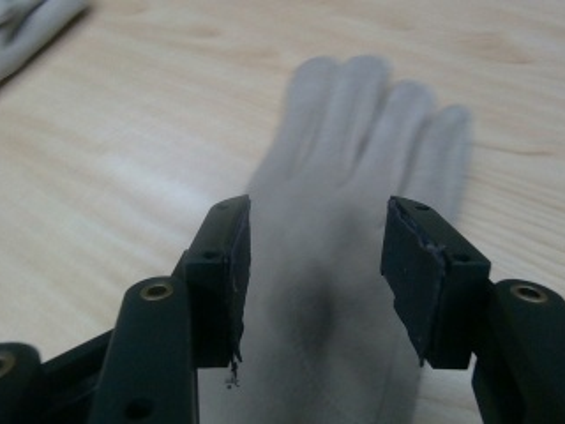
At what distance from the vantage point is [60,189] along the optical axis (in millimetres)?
164

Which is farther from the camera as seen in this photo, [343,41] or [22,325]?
[343,41]

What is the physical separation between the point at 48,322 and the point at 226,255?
0.102 meters

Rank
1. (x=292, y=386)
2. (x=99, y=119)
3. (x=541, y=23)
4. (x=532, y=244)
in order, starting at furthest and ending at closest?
(x=541, y=23) > (x=99, y=119) > (x=532, y=244) > (x=292, y=386)

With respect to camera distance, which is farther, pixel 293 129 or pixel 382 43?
pixel 382 43

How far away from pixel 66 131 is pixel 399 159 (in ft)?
0.510

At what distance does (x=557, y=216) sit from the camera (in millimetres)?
166

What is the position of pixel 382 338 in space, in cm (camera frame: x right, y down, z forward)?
(3.0, 3.7, 11.4)

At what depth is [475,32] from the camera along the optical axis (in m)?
0.225

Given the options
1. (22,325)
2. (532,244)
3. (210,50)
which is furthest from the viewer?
(210,50)

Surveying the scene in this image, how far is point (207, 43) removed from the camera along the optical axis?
0.696 ft

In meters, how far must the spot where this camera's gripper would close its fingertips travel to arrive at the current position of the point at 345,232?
0.034

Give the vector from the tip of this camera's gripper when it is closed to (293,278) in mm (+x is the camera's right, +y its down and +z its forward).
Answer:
(-4, 16, 19)

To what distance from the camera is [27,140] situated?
0.176 m

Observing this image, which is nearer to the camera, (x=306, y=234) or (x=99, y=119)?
(x=306, y=234)

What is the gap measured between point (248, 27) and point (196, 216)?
0.125 m

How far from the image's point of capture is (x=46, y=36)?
0.676 feet

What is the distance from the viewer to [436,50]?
0.216 m

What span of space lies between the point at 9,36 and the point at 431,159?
0.220 meters

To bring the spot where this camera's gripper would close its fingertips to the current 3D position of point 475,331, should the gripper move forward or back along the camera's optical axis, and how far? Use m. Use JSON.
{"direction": "back", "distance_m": 0.040}

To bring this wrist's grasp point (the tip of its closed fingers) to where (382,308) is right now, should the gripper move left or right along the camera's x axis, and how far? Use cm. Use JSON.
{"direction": "right", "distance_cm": 2.3}

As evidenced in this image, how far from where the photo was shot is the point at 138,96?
19.2cm

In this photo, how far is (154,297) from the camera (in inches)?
2.64

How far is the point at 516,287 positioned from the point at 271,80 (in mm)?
162

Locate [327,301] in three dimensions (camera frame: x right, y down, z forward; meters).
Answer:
(0.014, 0.028, 0.122)

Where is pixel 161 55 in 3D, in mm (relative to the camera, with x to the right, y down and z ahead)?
(-65, -85, 206)

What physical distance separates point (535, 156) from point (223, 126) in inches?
5.89
